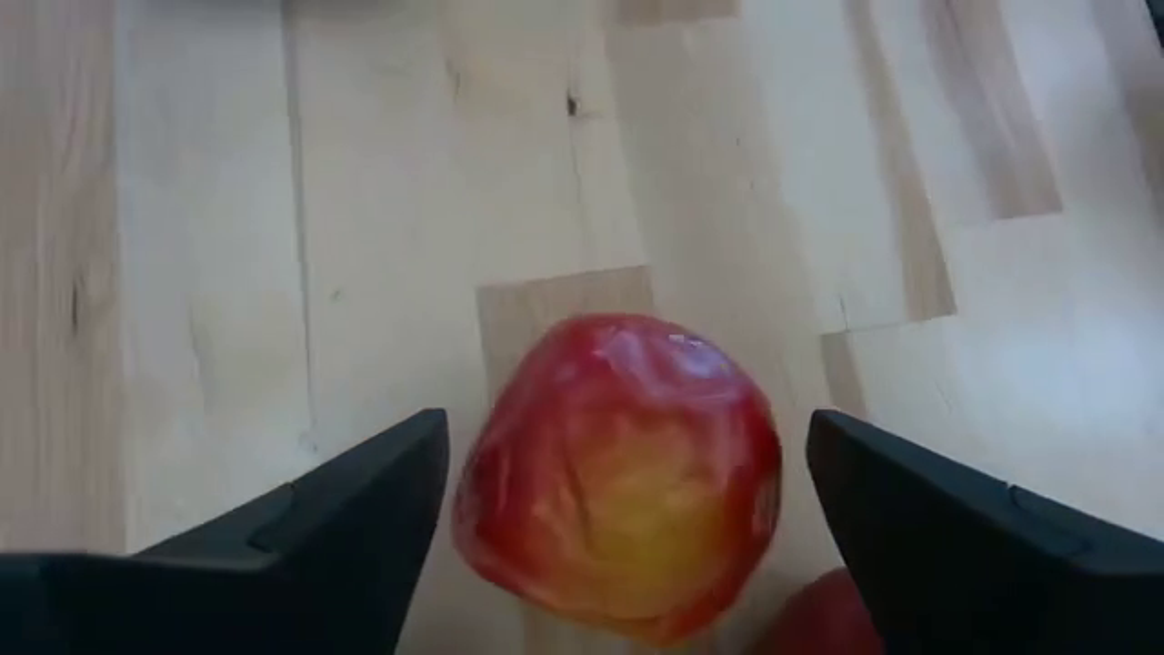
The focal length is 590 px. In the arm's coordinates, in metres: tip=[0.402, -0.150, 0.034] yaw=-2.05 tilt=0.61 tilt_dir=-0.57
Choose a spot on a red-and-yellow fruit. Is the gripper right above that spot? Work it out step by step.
Red-and-yellow fruit: pixel (617, 477)
Where the gripper would land: (640, 436)
Gap right in the picture: about -0.005 m
Gap up in the picture: about -0.007 m
Picture right, in the arm's axes = (cos(yaw), sin(yaw)) = (cos(-2.05), sin(-2.05)) = (-0.461, -0.887)
Picture up, in the arm's axes = (-sin(yaw), cos(yaw)) = (0.887, -0.461)
Move = gap right * picture right + gap up * picture up = -0.005 * (-0.461, -0.887) + (-0.007) * (0.887, -0.461) = (-0.004, 0.008) m
Goal = tip + move = (0.402, -0.150) + (-0.004, 0.008) = (0.398, -0.142) m
Distance to move = sqrt((-0.004)^2 + 0.008^2) = 0.009 m
Lined up (within 0.02 m)? 0.009 < 0.02, so yes
